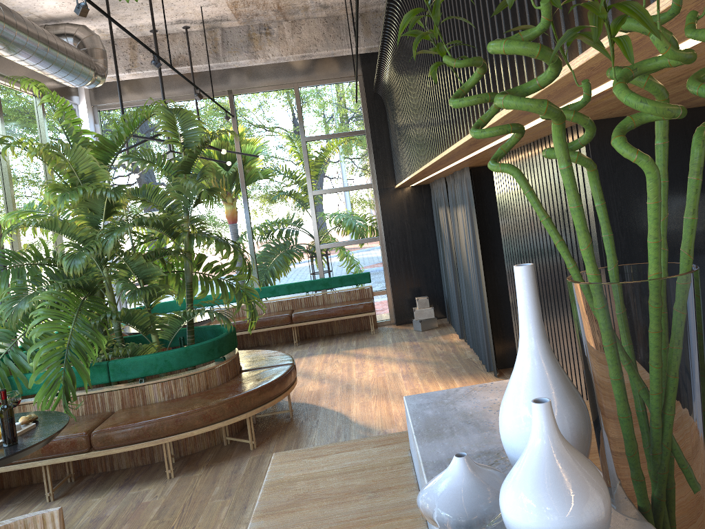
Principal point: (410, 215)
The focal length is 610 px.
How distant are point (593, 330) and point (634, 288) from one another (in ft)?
0.32

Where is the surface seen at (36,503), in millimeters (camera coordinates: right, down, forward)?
(-2632, 2030, 4307)

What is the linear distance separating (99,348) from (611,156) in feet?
14.4

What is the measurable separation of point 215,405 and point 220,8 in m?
5.02

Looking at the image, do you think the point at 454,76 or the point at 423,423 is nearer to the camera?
the point at 423,423

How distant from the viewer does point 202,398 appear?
472cm

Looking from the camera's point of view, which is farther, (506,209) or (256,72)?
(256,72)

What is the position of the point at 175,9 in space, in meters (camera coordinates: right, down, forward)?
(-2.83, -2.47, 7.34)

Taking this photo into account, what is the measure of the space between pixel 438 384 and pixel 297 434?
4.90 ft

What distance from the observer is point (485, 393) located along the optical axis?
1631 mm

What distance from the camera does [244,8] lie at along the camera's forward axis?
7.61 metres

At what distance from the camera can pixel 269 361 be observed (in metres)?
5.70

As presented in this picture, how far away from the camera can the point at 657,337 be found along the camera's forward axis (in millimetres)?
890

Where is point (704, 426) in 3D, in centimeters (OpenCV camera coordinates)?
(44, 32, 92)

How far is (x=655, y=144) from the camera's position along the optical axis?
3.36 feet

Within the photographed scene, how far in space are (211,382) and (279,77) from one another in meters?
5.29

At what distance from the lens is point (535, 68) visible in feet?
6.69

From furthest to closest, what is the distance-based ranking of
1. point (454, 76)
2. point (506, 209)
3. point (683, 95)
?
point (506, 209) > point (454, 76) > point (683, 95)

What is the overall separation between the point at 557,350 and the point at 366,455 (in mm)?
2504

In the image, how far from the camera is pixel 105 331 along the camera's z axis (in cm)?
573

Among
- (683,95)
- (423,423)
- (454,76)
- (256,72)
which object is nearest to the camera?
(423,423)

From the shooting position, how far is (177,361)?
4.86 m

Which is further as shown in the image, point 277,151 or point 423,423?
point 277,151
